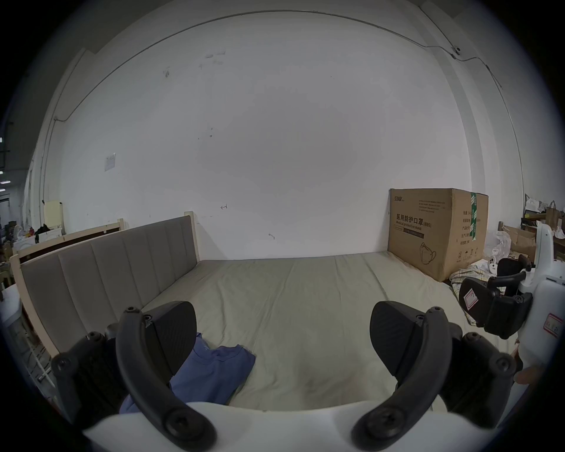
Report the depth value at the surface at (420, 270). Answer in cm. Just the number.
76.6

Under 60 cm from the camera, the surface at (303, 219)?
No

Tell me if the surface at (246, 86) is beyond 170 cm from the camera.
No

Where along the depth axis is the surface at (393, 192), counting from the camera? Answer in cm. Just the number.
106.9

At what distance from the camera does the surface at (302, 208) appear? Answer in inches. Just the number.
44.7

